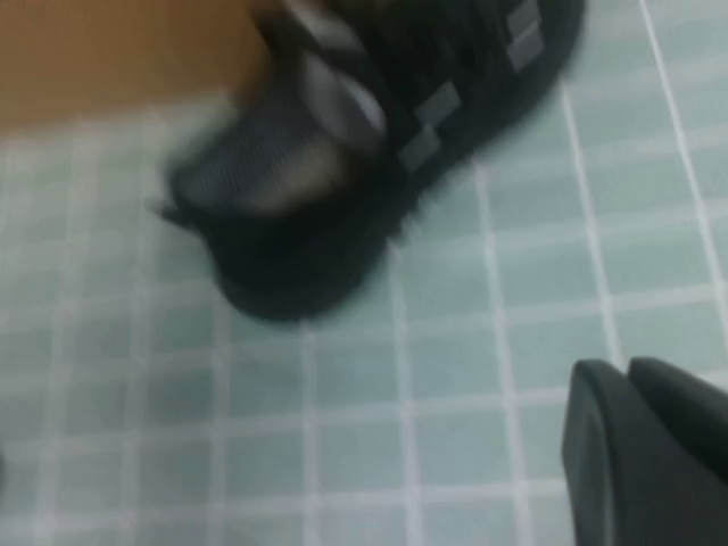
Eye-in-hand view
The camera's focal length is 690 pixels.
What's the camera's distance to the point at (72,370)? [cm] -> roughly 38.6 cm
distance from camera to the point at (147,24)? [cm] -> roughly 36.5 cm
Distance of the point at (534,473) from the lens? [cm] -> roughly 30.4 cm
Could you estimate how far the point at (105,399) is from the camera? [cm] -> roughly 37.4 cm
How much distance separates the camera from the point at (16,261)? [cm] -> roughly 42.5 cm
What distance is the point at (663,468) from the camera at? [cm] -> roughly 8.1 cm
From this vantage point, how far off is the point at (472,214)? [cm] -> roughly 35.3 cm
what is distance between the point at (16,261) and the point at (472,214)
[cm] -> roughly 27.7 cm
